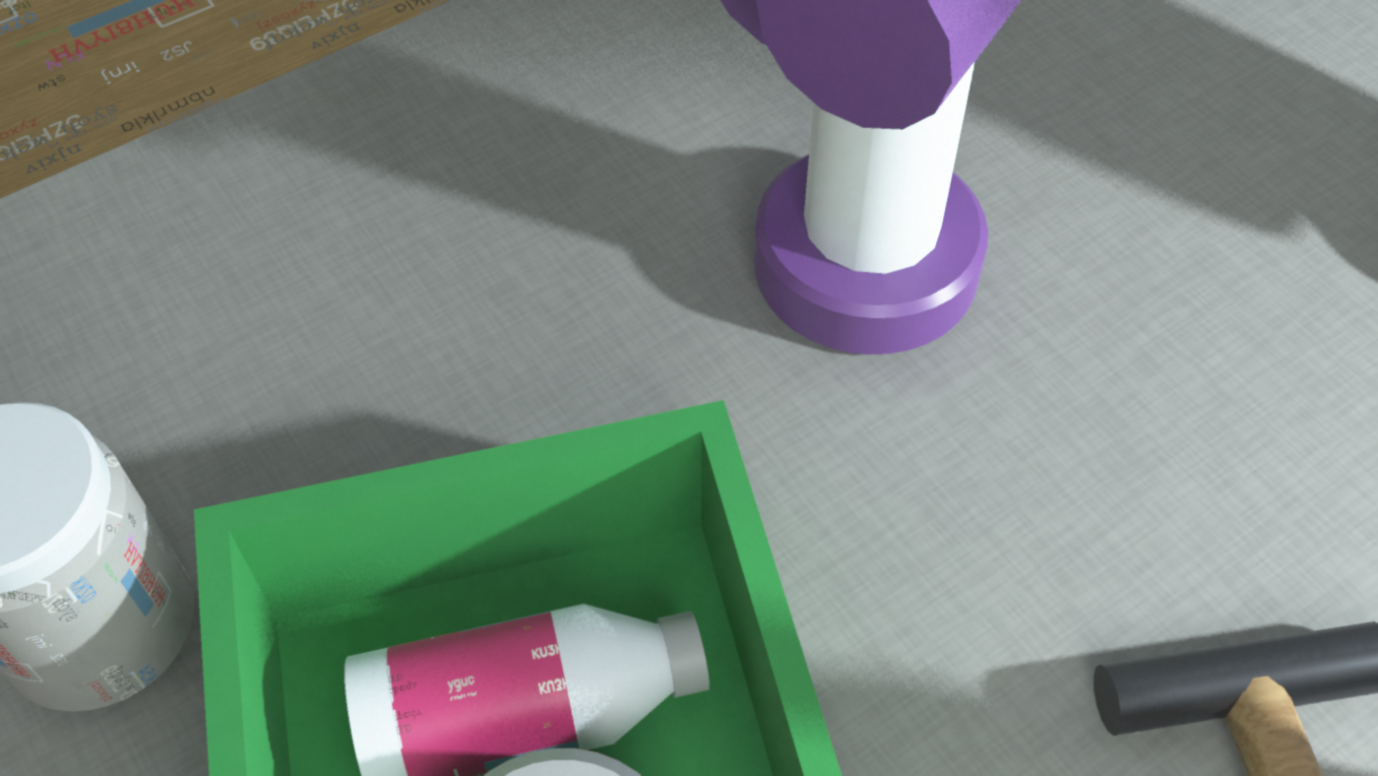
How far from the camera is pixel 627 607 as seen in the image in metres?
0.59

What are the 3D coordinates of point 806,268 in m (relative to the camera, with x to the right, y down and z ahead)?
(0.052, -0.053, 0.646)

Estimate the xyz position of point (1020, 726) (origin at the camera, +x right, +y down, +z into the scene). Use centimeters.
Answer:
(12.8, 13.0, 56.0)

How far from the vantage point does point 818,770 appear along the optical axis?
47.4cm

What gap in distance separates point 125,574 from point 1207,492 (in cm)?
43.4

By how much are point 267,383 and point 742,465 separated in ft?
0.79

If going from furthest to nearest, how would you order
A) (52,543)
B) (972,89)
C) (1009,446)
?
(972,89) → (1009,446) → (52,543)

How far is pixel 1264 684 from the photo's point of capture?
0.54m

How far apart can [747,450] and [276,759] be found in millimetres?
231

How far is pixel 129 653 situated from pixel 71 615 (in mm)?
42

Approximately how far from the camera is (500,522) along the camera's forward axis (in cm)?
56.7

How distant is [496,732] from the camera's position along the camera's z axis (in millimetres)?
513

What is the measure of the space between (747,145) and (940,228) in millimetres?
126

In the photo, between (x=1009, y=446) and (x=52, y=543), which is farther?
(x=1009, y=446)

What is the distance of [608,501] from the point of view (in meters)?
0.57

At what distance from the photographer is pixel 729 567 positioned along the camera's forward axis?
0.55 m

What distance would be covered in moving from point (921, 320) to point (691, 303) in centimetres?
10.9

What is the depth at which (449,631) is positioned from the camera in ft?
1.91

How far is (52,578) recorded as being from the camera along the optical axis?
0.49 metres

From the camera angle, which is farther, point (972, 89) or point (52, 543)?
point (972, 89)

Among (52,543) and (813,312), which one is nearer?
(52,543)

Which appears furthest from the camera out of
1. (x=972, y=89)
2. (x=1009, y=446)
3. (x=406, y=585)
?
(x=972, y=89)

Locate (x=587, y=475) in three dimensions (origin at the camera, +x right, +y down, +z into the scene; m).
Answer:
(-0.039, 0.033, 0.555)
